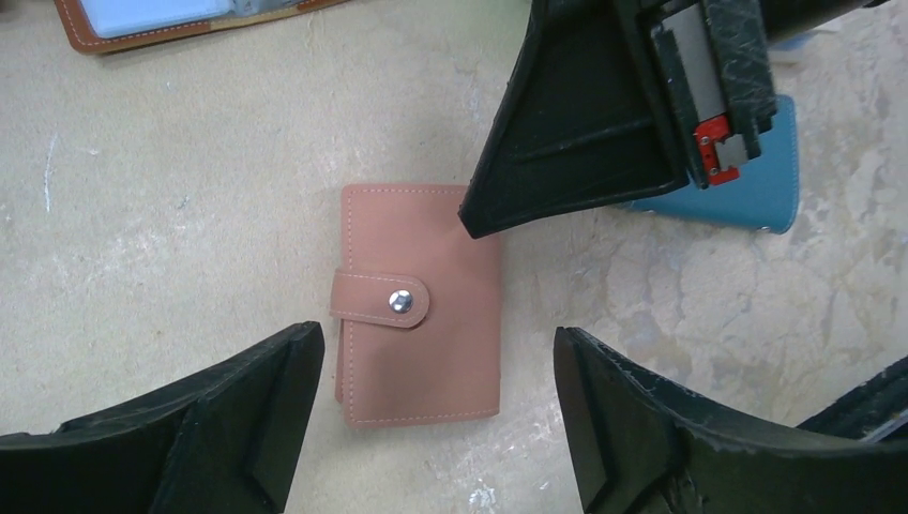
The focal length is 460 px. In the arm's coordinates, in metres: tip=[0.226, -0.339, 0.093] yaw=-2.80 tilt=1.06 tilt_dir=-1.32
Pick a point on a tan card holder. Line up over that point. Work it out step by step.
Tan card holder: pixel (418, 278)
Going straight down, the gripper lands at: (422, 342)
Gap right in the picture ~ -0.003 m
Gap up in the picture ~ 0.028 m
Picture right, in the arm's axes = (cos(yaw), sin(yaw)) = (cos(-2.80), sin(-2.80)) = (-0.942, -0.335)
Picture up, in the arm's axes = (-sin(yaw), cos(yaw)) = (0.335, -0.942)
Move = gap right * picture right + gap up * picture up = -0.003 * (-0.942, -0.335) + 0.028 * (0.335, -0.942) = (0.012, -0.025) m
New position = tip + move = (0.226, -0.339) + (0.012, -0.025) = (0.238, -0.364) m
Length of the move = sqrt(0.012**2 + (-0.025)**2) = 0.028 m
Lined up before the move (within 0.02 m)? 0.028 >= 0.02, so no
